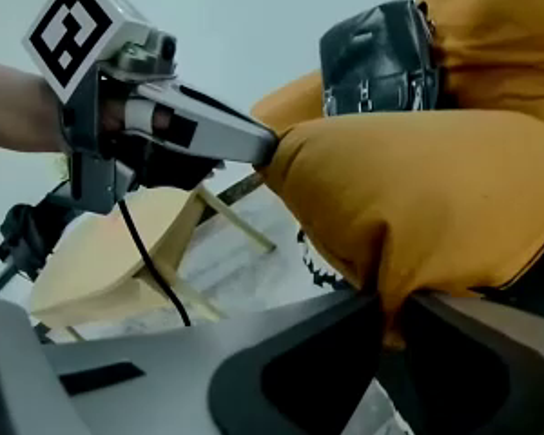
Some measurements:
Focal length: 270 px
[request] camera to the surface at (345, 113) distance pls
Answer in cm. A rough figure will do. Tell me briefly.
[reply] Roughly 51 centimetres.
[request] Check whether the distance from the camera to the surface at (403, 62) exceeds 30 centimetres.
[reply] yes
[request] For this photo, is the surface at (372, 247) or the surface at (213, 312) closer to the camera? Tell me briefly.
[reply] The nearer one is the surface at (372, 247).
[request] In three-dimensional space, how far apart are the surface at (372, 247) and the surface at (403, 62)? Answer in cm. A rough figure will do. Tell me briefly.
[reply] Best guess: 44 centimetres.
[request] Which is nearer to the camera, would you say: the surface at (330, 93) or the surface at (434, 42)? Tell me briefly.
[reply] Going with the surface at (434, 42).
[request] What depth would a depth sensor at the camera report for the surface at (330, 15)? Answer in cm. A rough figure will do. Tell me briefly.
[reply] 105 centimetres from the camera.
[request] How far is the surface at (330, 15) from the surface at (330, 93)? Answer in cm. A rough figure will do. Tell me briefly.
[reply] I'd say 85 centimetres.
